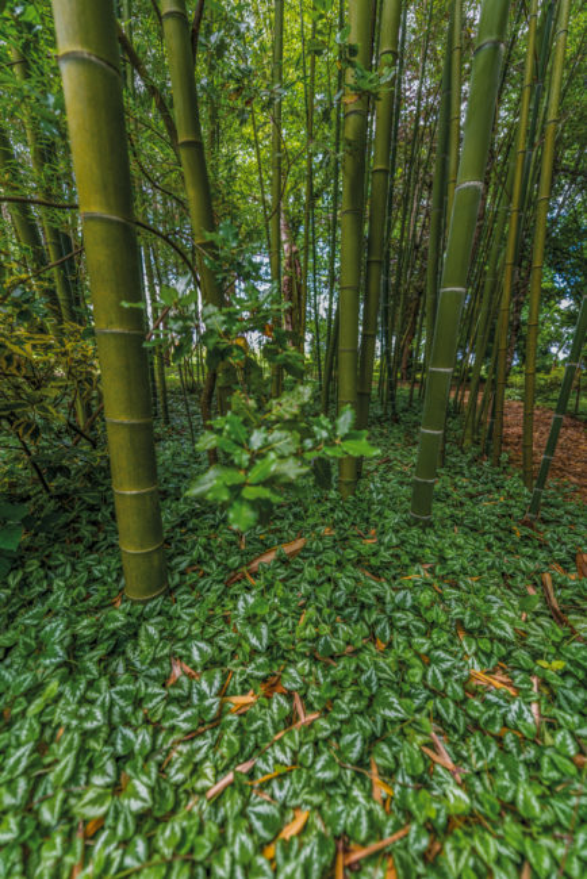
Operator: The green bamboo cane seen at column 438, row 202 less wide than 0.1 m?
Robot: yes
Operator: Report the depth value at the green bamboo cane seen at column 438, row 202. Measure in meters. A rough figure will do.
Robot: 2.7 m
